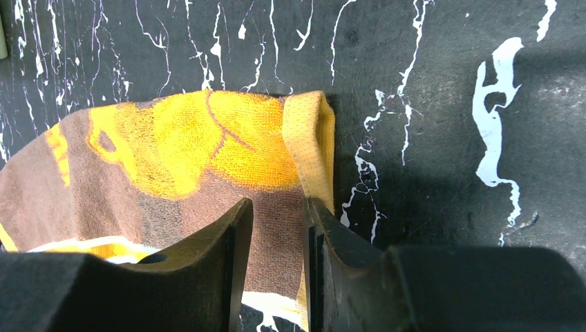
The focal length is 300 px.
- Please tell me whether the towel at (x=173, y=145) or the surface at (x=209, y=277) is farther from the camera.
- the towel at (x=173, y=145)
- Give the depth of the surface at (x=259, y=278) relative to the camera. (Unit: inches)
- 6.7 inches
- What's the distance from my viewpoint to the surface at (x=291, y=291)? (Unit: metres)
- 0.164 metres
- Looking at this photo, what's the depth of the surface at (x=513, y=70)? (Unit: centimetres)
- 10.3 centimetres
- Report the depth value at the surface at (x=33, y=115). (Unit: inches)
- 12.9 inches
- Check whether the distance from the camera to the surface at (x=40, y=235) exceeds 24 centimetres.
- yes
